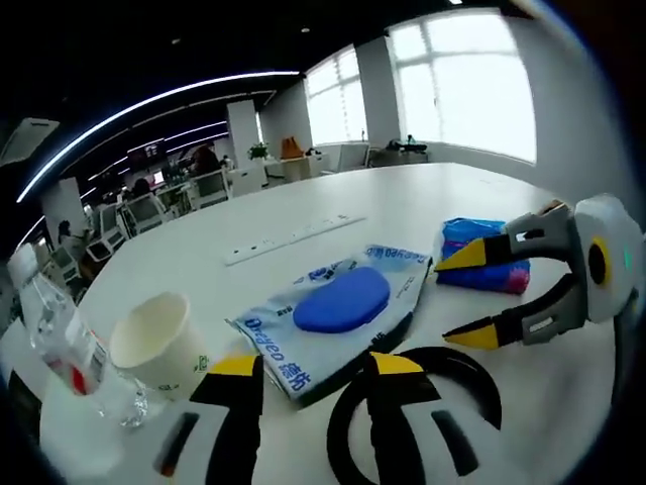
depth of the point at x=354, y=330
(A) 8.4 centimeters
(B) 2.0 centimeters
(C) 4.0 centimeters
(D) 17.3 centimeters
(D) 17.3 centimeters
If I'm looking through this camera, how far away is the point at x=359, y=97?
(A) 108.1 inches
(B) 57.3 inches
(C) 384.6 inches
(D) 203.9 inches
(A) 108.1 inches
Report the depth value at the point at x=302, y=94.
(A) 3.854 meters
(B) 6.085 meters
(A) 3.854 meters
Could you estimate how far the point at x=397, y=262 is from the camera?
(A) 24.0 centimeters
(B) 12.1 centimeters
(A) 24.0 centimeters
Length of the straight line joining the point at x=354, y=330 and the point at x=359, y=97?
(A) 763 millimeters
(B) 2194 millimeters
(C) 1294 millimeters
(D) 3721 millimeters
(D) 3721 millimeters
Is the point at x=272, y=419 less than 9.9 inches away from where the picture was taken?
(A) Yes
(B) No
(A) Yes
